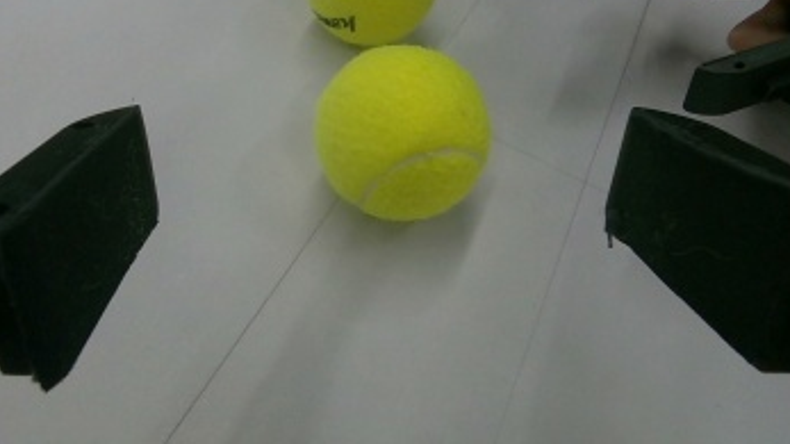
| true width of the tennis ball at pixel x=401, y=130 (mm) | 61 |
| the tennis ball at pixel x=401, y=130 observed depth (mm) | 160 |
